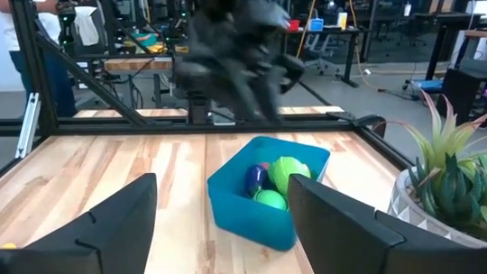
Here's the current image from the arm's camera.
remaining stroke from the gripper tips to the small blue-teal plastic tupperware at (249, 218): 8 inches
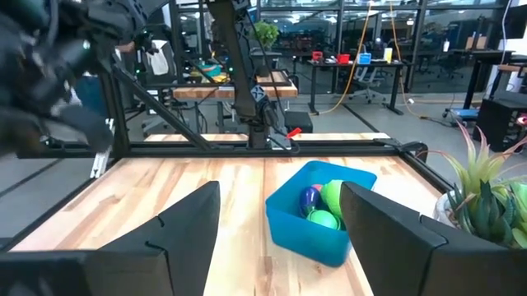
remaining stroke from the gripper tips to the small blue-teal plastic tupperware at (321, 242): 7 inches
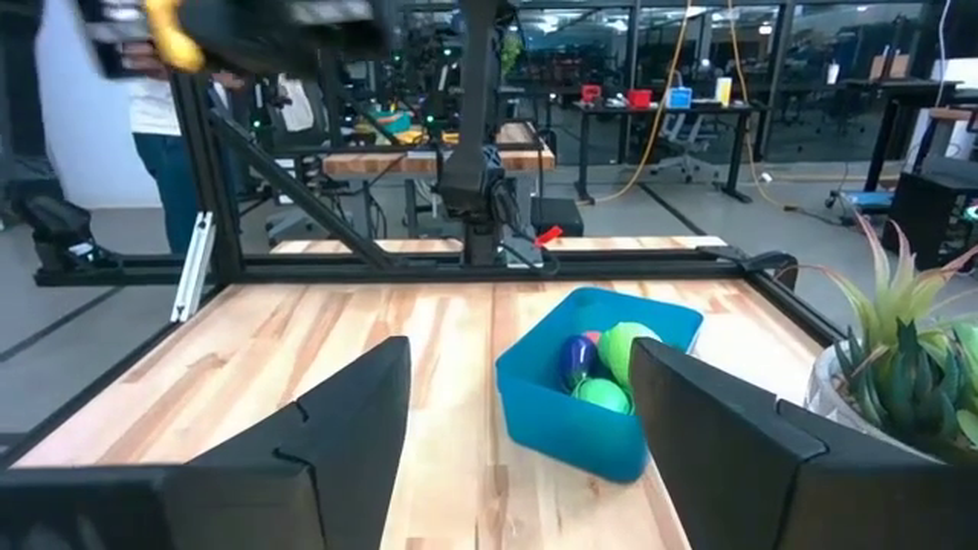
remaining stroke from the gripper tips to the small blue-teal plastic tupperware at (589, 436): 7 inches
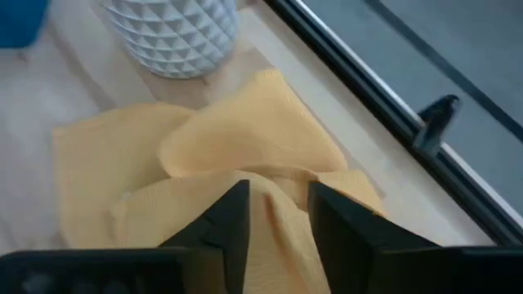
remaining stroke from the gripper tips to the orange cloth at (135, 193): 4 inches
